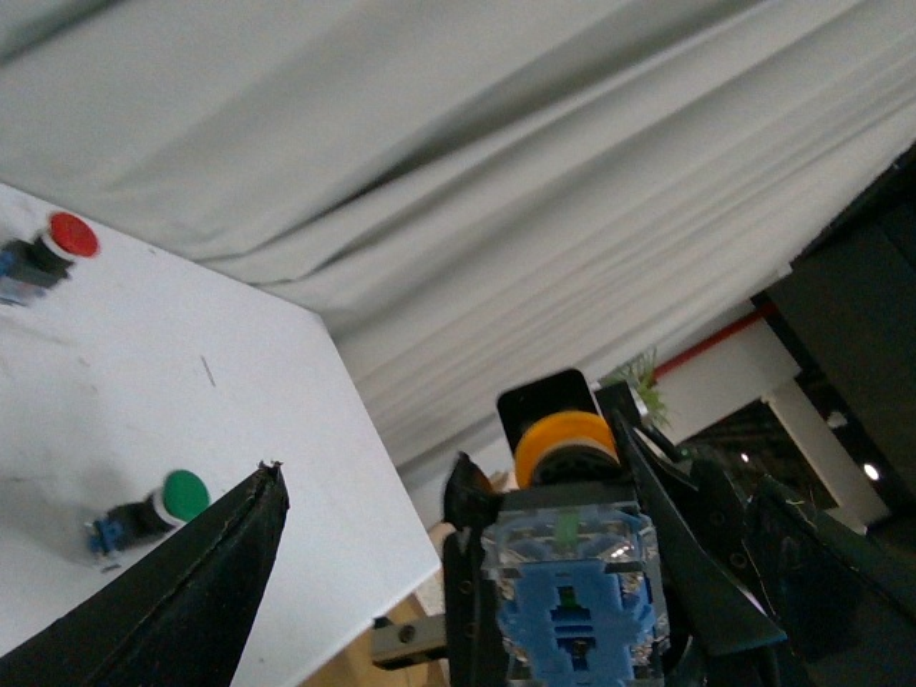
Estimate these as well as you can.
How should I move — left/right, up/down — so the gripper aims at the block at (x=573, y=601) in cm?
Answer:
right: 1.3 cm, down: 2.8 cm
